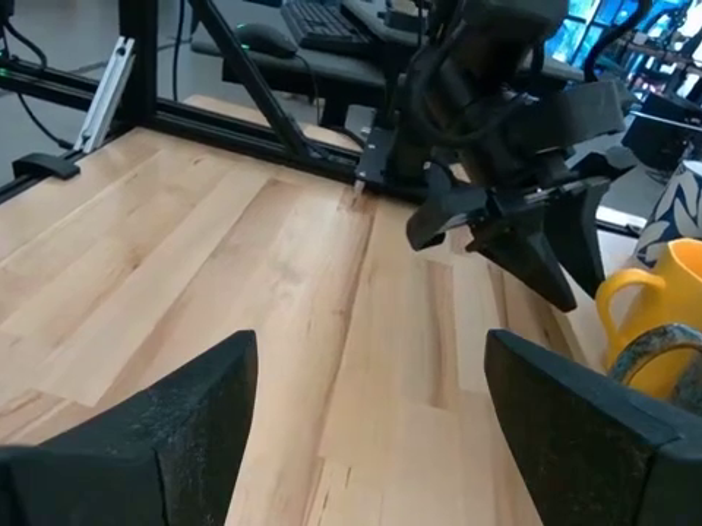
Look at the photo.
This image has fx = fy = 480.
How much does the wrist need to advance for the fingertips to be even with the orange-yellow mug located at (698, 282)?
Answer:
16.6 cm or so.
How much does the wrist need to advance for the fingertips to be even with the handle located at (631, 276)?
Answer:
18.8 cm or so.
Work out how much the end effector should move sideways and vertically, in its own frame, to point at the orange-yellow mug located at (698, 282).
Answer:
You'd move 20.8 cm to the right and 5.3 cm down.
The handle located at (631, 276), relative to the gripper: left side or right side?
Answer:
The answer is right.
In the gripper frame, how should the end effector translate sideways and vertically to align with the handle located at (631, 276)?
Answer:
To line the gripper up with the handle located at (631, 276) in its own frame, it should move 18.1 cm to the right and 5.8 cm down.
